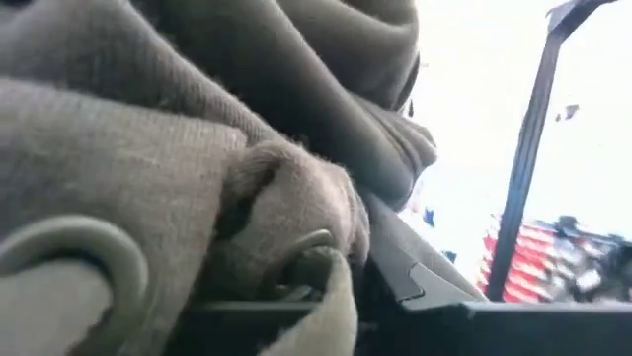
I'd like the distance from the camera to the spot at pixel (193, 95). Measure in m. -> 0.061 m
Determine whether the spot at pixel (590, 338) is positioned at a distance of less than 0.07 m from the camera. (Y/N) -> Y
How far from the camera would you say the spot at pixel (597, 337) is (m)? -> 0.036 m
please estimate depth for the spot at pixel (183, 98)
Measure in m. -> 0.061 m
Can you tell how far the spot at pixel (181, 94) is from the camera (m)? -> 0.061 m
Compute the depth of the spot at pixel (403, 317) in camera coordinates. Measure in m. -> 0.056 m
